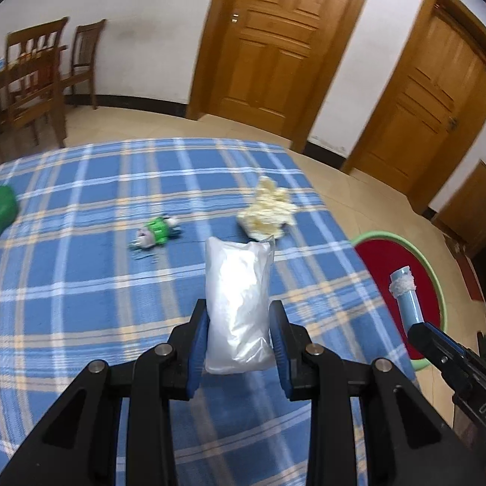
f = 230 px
Prompt: How wide is the white plastic bag where the fingers would close on it?
Response: approximately 0.031 m

Prompt: Which is further into the scene, the light blue tube or the white plastic bag?
Response: the light blue tube

